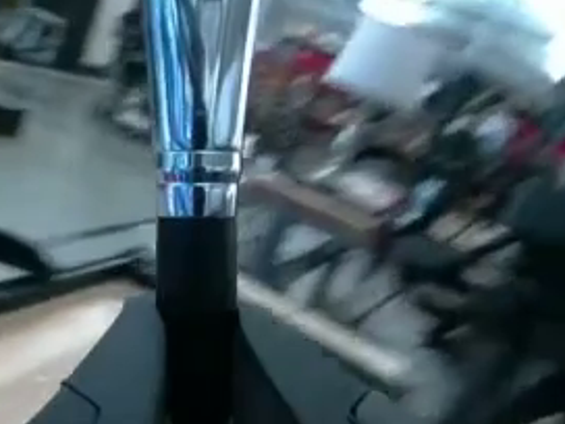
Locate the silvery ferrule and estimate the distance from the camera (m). (200,92), 0.09 m
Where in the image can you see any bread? Not in frame
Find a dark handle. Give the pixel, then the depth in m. (196,287), 0.09 m
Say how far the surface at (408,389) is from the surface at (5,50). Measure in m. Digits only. 4.49
